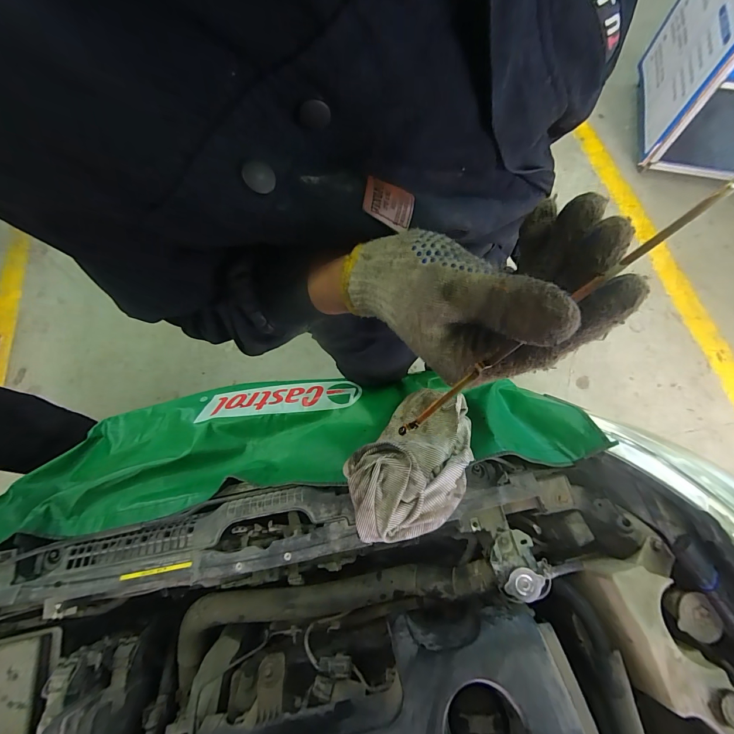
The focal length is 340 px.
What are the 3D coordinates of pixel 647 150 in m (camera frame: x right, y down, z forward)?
(1.459, -1.129, 1.789)

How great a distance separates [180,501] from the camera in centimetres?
63.8

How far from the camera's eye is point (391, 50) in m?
0.173

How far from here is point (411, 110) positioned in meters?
0.202

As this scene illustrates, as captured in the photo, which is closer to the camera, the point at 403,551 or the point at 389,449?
the point at 389,449

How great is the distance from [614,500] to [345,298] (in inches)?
23.55

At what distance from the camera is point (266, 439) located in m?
0.755

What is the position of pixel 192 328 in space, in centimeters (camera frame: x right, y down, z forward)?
(-16.8, -3.7, 33.1)

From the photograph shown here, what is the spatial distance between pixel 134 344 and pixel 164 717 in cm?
144.4

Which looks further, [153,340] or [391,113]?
[153,340]

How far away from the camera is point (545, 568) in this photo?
518 millimetres

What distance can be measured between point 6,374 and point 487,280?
6.966ft

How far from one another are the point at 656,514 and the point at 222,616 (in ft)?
2.344

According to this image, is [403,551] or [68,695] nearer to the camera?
[68,695]

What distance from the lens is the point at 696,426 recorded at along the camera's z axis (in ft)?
4.525

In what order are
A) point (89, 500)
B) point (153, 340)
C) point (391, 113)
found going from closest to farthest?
1. point (391, 113)
2. point (89, 500)
3. point (153, 340)

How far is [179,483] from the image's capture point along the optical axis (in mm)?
702

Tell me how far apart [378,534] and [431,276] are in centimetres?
44.9

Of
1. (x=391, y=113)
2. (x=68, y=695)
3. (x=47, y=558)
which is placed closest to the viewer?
(x=391, y=113)

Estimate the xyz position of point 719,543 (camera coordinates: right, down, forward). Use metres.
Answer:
(0.505, 0.253, 0.492)

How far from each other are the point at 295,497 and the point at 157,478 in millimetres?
325

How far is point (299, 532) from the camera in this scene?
1.836ft

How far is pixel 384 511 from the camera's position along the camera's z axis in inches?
20.43
